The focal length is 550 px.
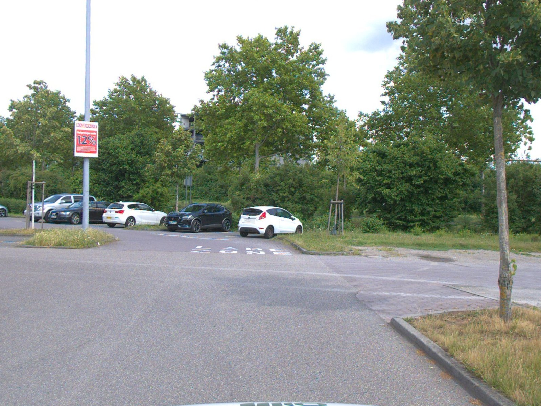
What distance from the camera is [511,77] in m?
6.17

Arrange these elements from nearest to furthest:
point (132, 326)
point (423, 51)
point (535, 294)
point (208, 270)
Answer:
point (132, 326)
point (423, 51)
point (535, 294)
point (208, 270)

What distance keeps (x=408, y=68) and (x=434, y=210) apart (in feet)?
83.8

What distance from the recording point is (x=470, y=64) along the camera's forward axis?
20.6 ft

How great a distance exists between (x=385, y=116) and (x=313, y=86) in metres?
6.58

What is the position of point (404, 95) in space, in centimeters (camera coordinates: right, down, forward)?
(895, -685, 3679)

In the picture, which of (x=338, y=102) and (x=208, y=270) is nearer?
(x=208, y=270)

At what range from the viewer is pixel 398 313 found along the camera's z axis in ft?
24.7

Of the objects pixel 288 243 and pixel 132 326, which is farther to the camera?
pixel 288 243

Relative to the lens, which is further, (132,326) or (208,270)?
(208,270)

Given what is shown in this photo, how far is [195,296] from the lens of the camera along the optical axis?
8.58 metres

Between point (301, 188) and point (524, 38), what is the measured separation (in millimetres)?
29533

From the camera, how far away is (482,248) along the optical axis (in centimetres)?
2069

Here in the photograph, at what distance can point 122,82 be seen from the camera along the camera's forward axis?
54.8 meters

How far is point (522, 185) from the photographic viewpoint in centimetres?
2871

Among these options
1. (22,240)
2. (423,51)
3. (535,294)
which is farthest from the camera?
(22,240)

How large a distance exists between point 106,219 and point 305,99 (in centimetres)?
2262

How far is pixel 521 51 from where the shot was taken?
221 inches

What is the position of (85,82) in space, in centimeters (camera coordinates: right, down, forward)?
(-668, -416, 1954)

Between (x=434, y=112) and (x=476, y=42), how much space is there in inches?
1218

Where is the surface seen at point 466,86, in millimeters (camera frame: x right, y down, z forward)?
(2223, -1262, 6272)

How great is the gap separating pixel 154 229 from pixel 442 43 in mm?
24466

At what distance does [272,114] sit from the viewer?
1656 inches
